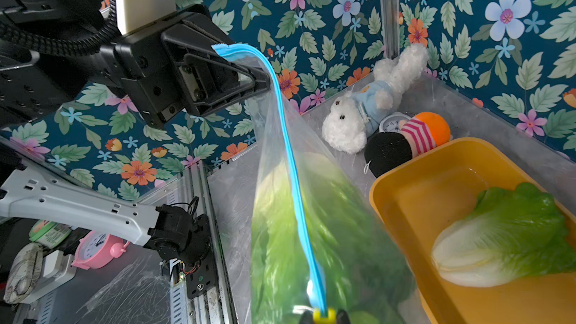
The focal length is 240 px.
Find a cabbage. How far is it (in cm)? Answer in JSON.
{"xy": [505, 243], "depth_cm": 33.2}
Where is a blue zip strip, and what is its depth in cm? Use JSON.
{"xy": [238, 51], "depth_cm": 17.4}
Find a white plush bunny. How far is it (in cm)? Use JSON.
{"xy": [359, 110], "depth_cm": 56.7}
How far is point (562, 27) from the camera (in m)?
0.373
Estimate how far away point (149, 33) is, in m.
0.177
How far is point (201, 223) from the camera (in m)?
0.626
